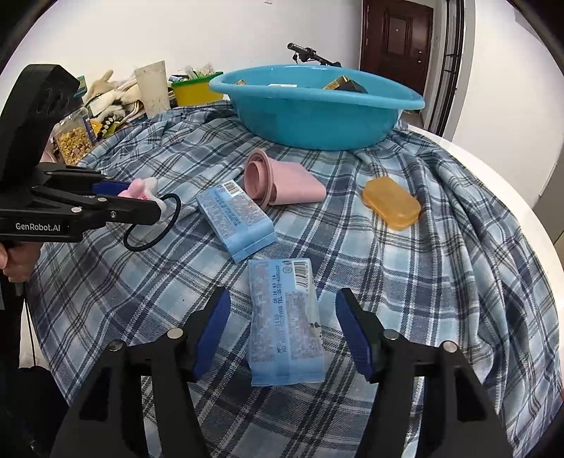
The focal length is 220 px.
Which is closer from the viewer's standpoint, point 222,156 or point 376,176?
point 376,176

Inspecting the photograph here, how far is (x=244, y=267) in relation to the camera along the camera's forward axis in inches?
6.48

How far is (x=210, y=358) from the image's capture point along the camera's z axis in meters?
0.08

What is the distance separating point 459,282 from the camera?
13.6cm

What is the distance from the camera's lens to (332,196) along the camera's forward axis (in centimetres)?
21.5

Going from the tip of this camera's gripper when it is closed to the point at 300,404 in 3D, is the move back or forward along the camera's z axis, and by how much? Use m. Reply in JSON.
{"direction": "back", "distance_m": 0.030}

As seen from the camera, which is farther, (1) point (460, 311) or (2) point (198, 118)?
(2) point (198, 118)

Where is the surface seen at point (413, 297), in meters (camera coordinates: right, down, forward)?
(0.103, 0.048, 0.141)

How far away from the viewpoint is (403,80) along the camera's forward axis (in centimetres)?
253.8

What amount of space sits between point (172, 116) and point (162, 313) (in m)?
0.46

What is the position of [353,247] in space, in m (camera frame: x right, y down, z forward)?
(0.060, 0.010, 0.173)

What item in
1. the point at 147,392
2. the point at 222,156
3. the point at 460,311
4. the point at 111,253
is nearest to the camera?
the point at 147,392

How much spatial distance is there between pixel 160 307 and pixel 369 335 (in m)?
0.14

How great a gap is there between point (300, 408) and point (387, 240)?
0.497 feet

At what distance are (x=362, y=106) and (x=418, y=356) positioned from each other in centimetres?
23.6

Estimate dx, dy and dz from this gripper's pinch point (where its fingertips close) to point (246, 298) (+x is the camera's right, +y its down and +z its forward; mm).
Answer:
(-25, 8, 19)

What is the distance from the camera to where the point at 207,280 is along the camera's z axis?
15.7 centimetres

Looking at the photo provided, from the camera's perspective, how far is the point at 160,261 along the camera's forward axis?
0.17 metres

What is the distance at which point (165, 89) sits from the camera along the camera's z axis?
1.319 feet

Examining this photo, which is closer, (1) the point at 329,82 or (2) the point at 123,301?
(2) the point at 123,301

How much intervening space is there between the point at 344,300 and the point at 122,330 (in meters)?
0.16

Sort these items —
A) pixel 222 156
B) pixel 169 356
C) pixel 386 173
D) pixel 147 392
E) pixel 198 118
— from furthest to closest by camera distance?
pixel 198 118, pixel 222 156, pixel 386 173, pixel 147 392, pixel 169 356

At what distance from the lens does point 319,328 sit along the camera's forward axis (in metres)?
0.12

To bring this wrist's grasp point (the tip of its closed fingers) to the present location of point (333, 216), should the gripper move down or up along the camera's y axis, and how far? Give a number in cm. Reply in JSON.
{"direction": "up", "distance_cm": 5.4}

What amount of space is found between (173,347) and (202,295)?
0.09m

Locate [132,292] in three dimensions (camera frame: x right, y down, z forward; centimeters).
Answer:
(-12.5, 4.8, 14.7)

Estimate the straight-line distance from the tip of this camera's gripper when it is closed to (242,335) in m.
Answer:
0.04
